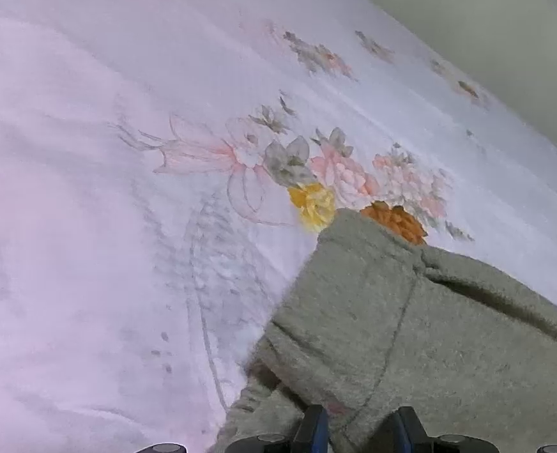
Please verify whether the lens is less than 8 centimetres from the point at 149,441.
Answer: No.
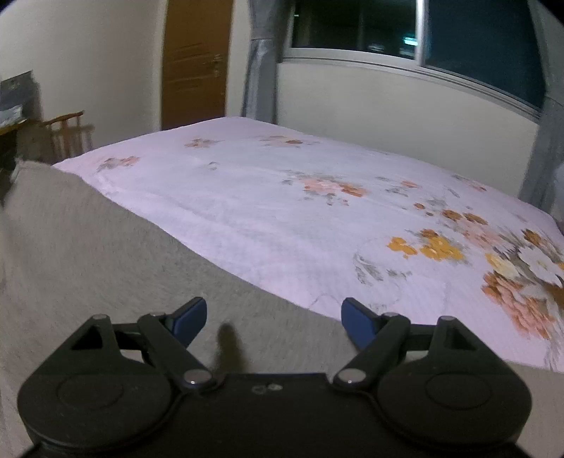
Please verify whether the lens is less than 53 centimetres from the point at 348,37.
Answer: No.
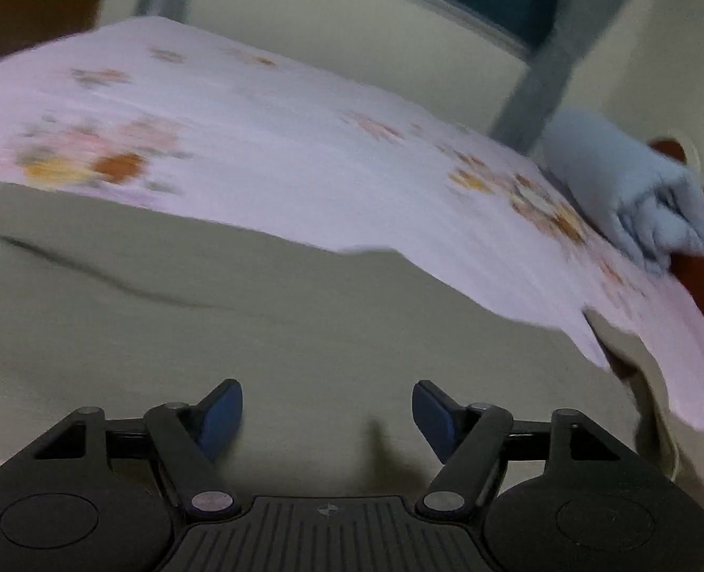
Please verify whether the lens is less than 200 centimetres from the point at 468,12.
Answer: Yes.
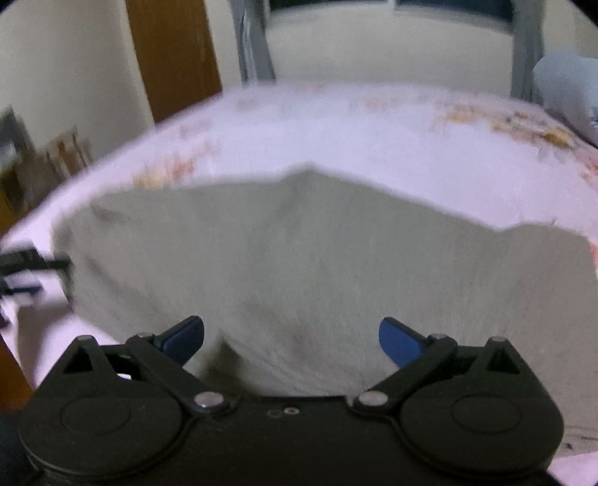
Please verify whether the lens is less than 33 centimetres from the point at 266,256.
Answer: Yes.
